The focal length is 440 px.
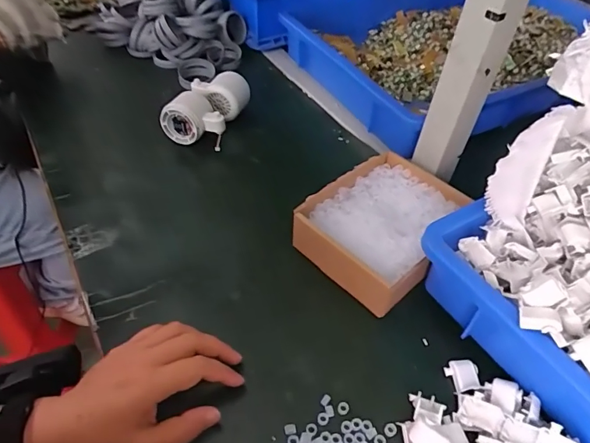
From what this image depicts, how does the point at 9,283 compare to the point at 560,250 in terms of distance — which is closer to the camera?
the point at 560,250

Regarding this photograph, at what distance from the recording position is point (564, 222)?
1.269 feet

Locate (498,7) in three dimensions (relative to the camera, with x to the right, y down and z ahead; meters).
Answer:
(0.182, -0.191, 0.393)

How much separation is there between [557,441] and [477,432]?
5.7 cm

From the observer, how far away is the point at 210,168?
60.7cm

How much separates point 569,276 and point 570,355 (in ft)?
0.251

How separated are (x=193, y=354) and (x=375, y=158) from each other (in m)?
0.309

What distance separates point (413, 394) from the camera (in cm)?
37.9

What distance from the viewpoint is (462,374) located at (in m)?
0.396

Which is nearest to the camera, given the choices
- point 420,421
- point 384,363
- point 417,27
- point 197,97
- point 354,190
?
point 420,421

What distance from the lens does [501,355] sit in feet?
1.288

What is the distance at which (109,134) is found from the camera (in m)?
0.629

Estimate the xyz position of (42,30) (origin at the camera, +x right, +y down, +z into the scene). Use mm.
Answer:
(-376, -284, 655)

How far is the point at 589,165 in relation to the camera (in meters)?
0.385

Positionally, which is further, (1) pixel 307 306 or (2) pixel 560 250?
(1) pixel 307 306

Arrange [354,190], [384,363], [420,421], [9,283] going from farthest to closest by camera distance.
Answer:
1. [9,283]
2. [354,190]
3. [384,363]
4. [420,421]

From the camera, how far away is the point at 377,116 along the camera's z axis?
0.603 metres

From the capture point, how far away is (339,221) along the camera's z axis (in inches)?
19.14

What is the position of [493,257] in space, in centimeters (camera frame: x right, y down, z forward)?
(18.2, 3.4, 40.5)

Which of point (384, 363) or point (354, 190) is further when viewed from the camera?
point (354, 190)

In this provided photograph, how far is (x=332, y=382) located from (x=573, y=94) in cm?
32.1

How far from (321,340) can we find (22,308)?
2.524 feet

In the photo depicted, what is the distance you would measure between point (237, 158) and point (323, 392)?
35.3 cm
